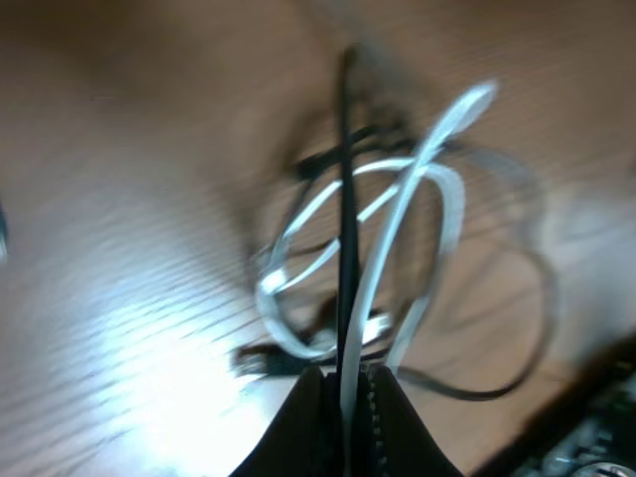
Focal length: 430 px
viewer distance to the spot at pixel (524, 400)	37.1cm
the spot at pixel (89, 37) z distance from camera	17.5cm
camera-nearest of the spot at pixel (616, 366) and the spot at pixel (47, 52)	The spot at pixel (47, 52)
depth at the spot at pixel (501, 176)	29.9cm
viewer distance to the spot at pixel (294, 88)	21.7cm
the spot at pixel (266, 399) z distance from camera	24.8cm
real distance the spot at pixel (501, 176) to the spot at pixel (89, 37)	25.6cm
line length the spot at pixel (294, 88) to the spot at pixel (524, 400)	33.3cm
